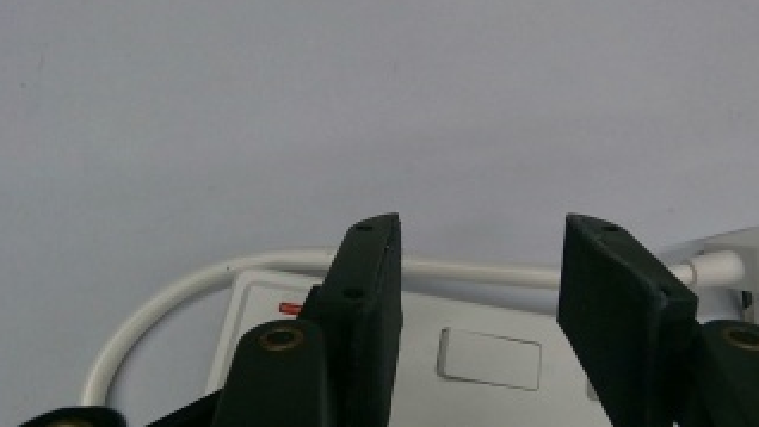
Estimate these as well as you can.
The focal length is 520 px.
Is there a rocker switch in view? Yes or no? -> yes
